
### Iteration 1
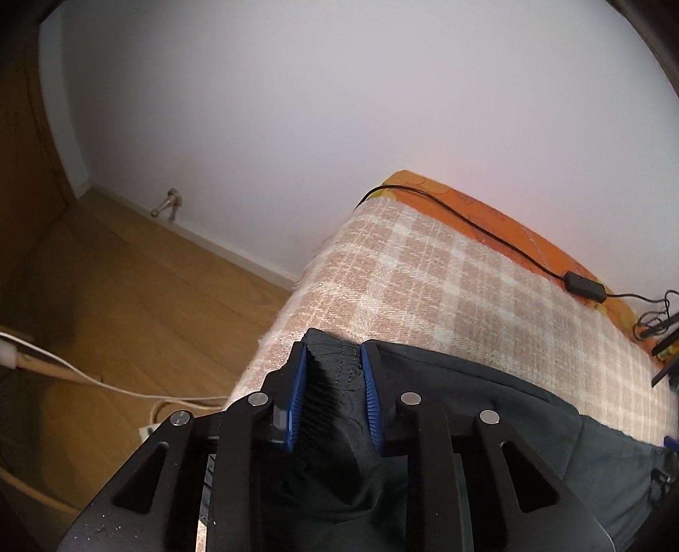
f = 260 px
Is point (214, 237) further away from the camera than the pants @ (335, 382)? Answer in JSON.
{"estimate": true}

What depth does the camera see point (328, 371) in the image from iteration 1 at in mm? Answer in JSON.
{"estimate_mm": 108}

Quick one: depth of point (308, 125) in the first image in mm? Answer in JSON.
{"estimate_mm": 243}


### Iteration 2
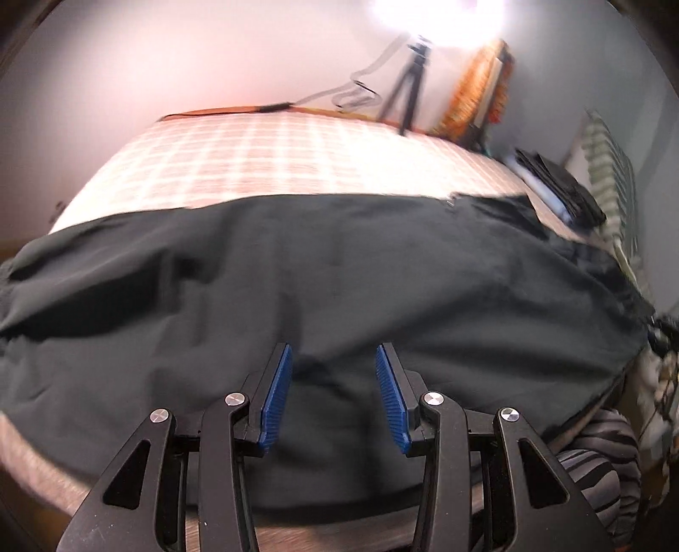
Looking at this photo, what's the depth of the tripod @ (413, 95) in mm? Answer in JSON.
{"estimate_mm": 389}


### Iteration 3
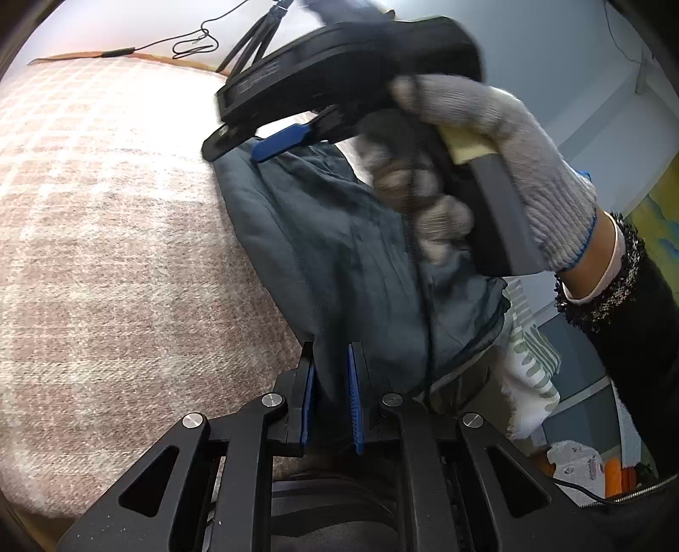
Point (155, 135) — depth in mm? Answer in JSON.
{"estimate_mm": 161}

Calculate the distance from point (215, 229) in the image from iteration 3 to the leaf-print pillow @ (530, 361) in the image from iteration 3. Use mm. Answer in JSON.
{"estimate_mm": 787}

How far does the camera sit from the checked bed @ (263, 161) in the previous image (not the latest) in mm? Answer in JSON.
{"estimate_mm": 248}

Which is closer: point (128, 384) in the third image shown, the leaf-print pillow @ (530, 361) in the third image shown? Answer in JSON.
{"estimate": "point (128, 384) in the third image shown"}

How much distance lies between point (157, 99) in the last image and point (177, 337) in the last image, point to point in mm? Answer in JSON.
{"estimate_mm": 274}

